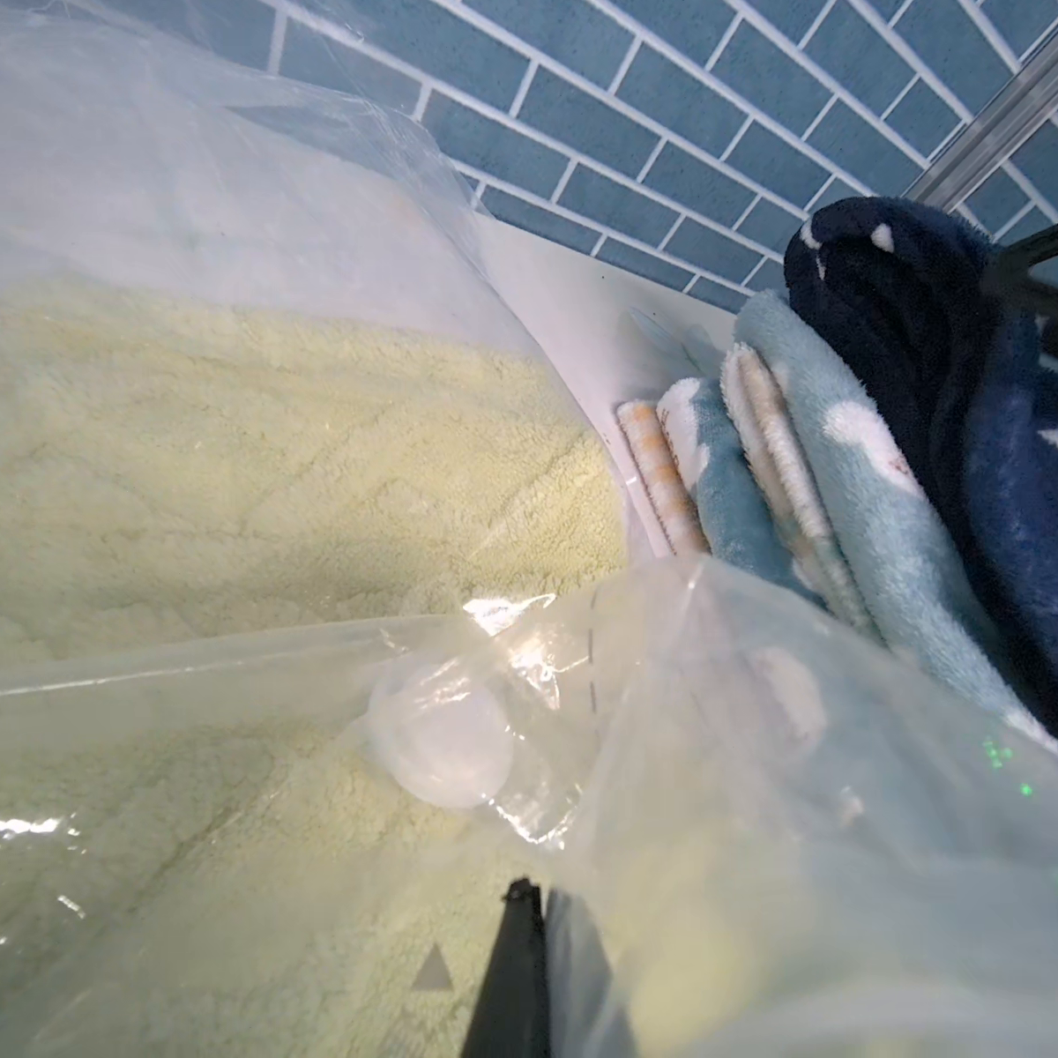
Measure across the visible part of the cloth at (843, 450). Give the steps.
Actual span ≈ 22.0 cm
Edges: (761, 293), (977, 704)
Span in the image = √((977 - 761)² + (704 - 293)²) = 464 px
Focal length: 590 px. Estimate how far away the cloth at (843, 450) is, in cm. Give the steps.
Depth = focal length × actual span / span in the image = 590 × 22.0 / 464 = 28.0 cm
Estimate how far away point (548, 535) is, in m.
0.24
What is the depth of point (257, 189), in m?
0.31
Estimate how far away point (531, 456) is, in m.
0.25
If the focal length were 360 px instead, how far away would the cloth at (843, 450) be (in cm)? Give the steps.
Depth = focal length × actual span / span in the image = 360 × 22.0 / 464 = 17.1 cm
